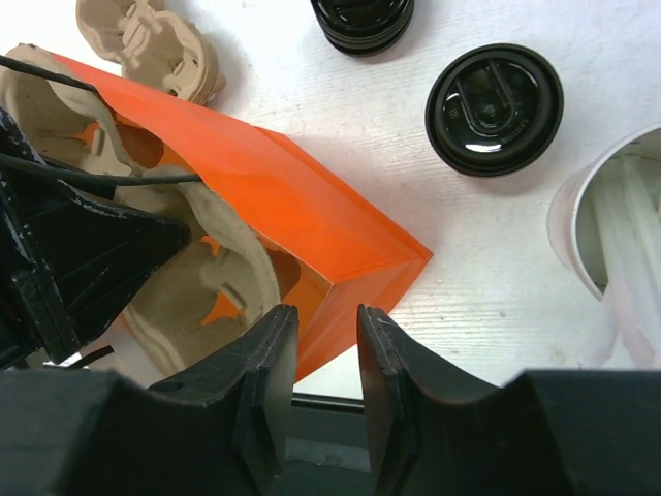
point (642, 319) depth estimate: 0.18 m
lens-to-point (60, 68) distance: 0.19 m
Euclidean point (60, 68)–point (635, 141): 0.29 m
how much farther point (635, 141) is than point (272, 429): 0.12 m
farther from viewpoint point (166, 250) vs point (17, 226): Point (166, 250)
